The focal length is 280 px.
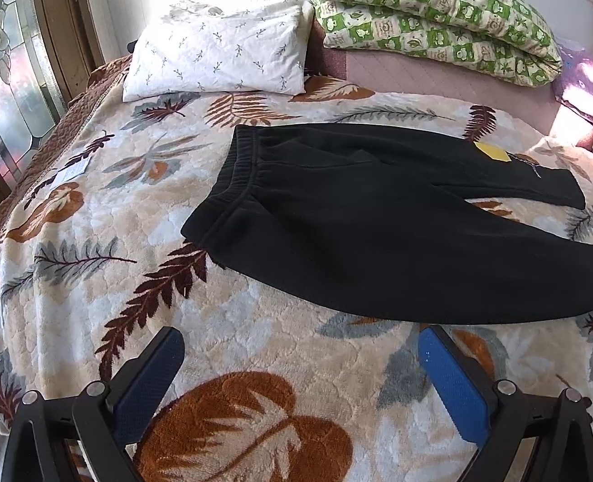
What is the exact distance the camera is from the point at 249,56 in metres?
0.41

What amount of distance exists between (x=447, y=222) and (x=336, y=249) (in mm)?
114

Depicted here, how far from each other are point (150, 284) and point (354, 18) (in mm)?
508

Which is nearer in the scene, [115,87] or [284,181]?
[284,181]

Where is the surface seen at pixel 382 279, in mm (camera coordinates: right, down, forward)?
(64, 29, 201)

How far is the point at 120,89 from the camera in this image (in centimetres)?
46.1

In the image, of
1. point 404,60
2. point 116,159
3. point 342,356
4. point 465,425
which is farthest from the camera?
point 404,60

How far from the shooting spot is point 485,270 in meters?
0.20

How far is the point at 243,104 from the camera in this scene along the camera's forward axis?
433 mm

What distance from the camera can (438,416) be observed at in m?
0.14

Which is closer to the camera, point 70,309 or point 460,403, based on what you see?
point 460,403

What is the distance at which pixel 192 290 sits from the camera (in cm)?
20.8

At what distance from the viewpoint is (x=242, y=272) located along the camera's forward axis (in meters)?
0.21

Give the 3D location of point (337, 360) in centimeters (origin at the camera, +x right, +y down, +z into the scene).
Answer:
(2.7, 7.9, 17.1)

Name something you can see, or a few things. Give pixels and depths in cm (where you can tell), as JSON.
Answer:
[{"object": "window", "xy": [2, 85]}, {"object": "white pillow", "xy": [219, 58], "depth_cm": 40.6}, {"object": "yellow tag", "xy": [491, 151], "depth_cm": 32.7}, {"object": "folded green quilt", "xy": [432, 17]}]

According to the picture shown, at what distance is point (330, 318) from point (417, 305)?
0.07m

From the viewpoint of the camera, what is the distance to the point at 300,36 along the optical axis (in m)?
0.43

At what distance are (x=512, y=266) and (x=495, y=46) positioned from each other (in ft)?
1.39
